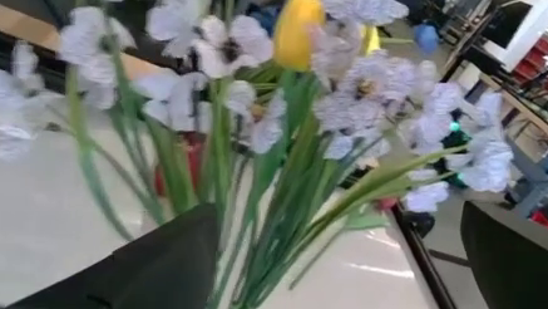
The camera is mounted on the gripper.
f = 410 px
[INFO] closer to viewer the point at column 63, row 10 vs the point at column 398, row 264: point at column 63, row 10
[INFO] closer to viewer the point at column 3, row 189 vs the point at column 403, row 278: point at column 3, row 189
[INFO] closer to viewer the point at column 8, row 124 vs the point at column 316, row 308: point at column 8, row 124
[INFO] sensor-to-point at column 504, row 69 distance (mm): 3662
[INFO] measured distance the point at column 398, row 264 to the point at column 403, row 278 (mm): 28
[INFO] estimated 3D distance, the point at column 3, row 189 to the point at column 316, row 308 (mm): 349
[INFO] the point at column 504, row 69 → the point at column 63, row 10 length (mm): 4010
